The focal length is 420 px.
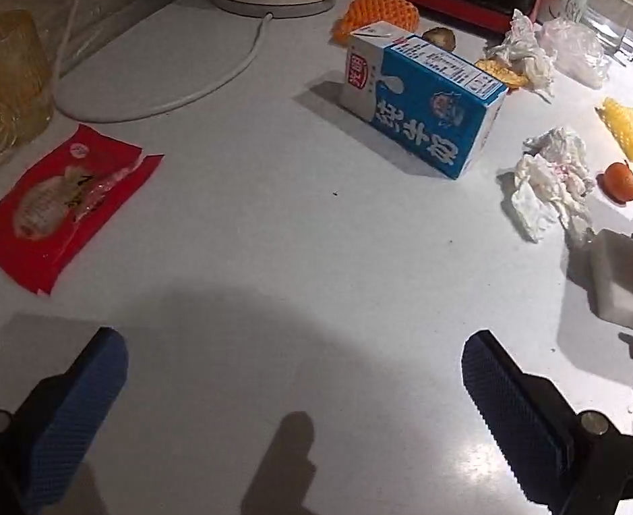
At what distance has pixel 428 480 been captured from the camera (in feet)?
0.531

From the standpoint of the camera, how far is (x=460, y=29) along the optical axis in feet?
1.361

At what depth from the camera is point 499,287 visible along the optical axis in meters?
0.222

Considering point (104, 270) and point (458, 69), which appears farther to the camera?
point (458, 69)

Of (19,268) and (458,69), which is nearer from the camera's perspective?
(19,268)

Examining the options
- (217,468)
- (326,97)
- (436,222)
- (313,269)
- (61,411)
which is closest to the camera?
(61,411)

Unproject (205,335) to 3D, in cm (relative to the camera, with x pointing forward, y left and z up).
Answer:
(19.1, 5.2, -3.8)

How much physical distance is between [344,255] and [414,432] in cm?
10.0

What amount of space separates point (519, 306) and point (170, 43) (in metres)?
0.362

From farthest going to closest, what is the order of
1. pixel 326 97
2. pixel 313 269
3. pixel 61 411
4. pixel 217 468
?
1. pixel 326 97
2. pixel 313 269
3. pixel 217 468
4. pixel 61 411

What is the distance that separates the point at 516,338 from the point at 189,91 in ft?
0.935

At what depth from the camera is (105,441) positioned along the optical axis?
0.156 m

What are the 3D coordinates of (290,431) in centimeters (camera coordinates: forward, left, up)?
(17.1, 1.0, -7.6)

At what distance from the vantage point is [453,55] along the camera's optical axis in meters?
0.241

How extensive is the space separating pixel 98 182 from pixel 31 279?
2.94 inches

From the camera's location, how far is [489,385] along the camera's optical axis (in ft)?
0.316

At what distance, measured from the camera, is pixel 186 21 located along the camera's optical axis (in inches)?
14.39

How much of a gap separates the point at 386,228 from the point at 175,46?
266 mm

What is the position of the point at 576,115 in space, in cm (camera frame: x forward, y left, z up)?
(34.4, -26.7, 13.7)

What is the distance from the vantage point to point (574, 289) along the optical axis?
0.226 m

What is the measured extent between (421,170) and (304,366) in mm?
154

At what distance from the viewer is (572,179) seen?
10.48 inches

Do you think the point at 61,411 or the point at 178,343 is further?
the point at 178,343
